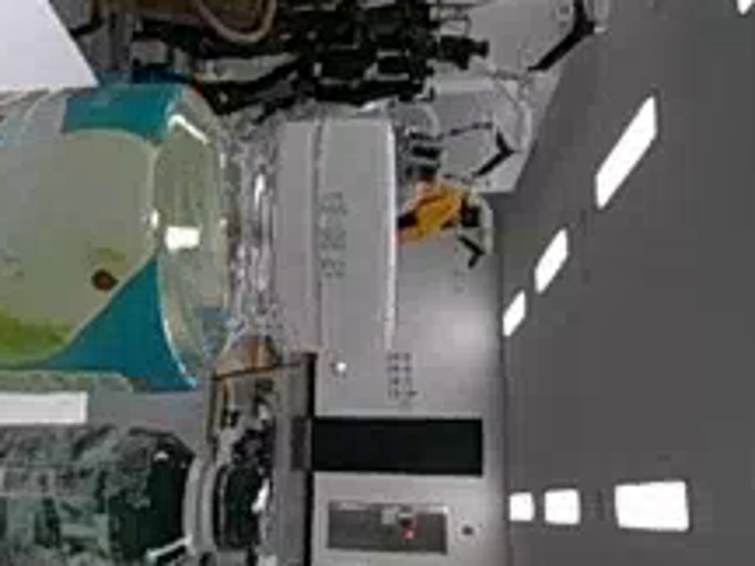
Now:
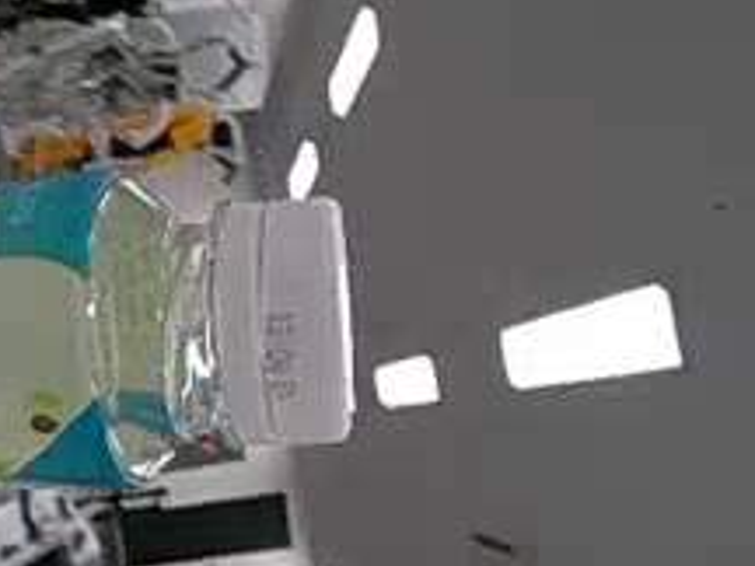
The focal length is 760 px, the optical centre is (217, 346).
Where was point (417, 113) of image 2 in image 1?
[699, 212]
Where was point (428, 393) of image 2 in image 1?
[675, 520]
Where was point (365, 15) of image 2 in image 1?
[648, 104]
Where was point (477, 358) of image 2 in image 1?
[748, 494]
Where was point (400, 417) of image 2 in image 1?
[634, 539]
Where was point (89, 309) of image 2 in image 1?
moved
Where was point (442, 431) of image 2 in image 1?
out of view
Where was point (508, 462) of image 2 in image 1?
out of view
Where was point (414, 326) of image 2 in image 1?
[668, 444]
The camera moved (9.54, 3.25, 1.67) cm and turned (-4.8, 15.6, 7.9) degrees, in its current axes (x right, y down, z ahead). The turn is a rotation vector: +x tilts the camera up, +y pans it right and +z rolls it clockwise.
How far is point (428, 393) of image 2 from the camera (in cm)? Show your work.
In image 1: (675, 520)
Lens distortion: small
Corrected for the turn = (675, 520) rotated by (4.8, -15.6, -7.9) degrees = (437, 395)
Parallax in x = 437 − 428 = 9 px, too small to triangulate
Estimated depth ≈ 480.7 cm
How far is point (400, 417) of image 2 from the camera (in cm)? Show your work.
In image 1: (634, 539)
Lens distortion: small
Corrected for the turn = (634, 539) rotated by (4.8, -15.6, -7.9) degrees = (406, 418)
Parallax in x = 406 − 400 = 6 px, too small to triangulate
Estimated depth ≈ 535.1 cm
